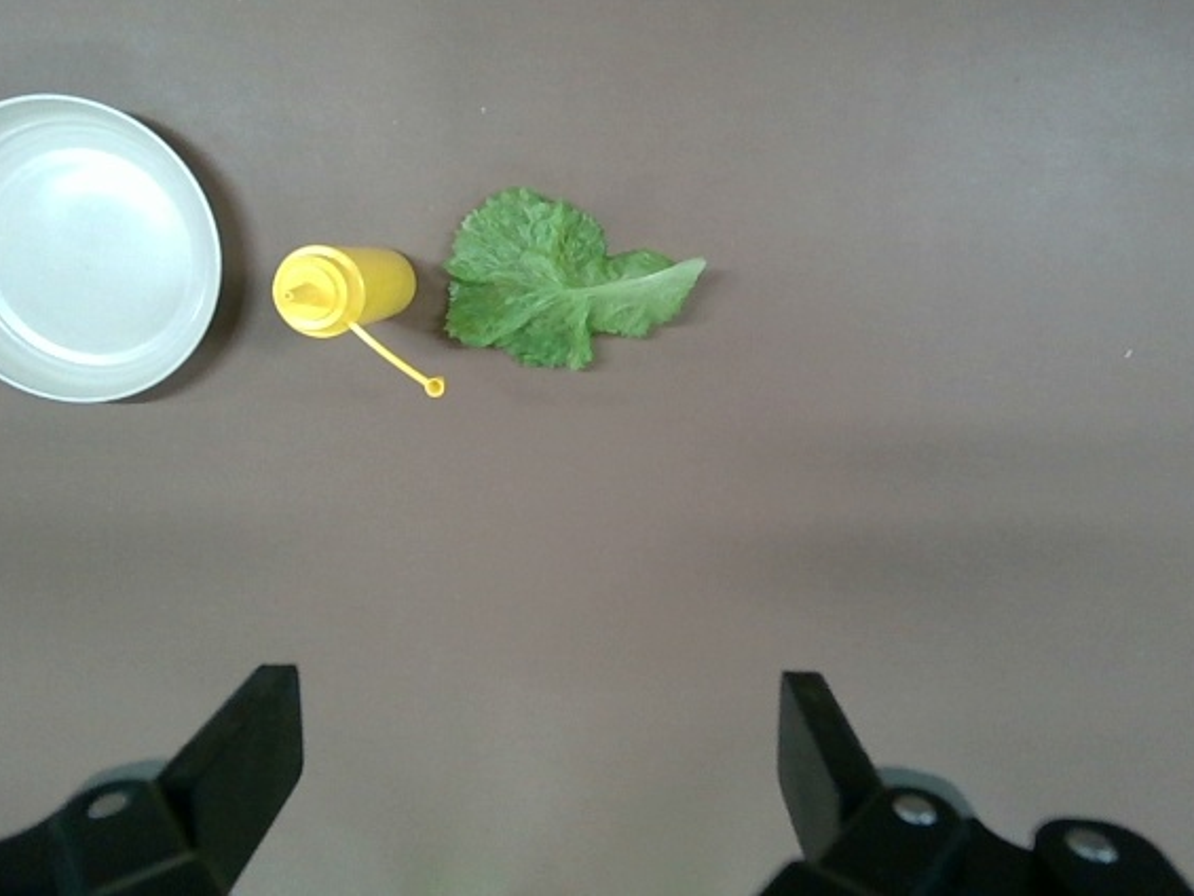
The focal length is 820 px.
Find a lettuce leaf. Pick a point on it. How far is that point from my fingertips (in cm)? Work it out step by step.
Where the fingertips would meet: at (547, 690), depth ≈ 16.4 cm
Lettuce leaf: at (554, 284), depth ≈ 53.8 cm
Ahead = object depth - fingertip depth = 53.8 - 16.4 = 37.4 cm
Right of the fingertips ≈ -2.0 cm
Down from the fingertips ≈ -13.1 cm
Total distance = √(ahead² + right² + down²) = √(37.4² + (-2.0)² + (-13.1)²) = 39.7 cm
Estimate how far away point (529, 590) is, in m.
0.601
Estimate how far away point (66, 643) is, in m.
0.605
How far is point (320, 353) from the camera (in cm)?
56.9
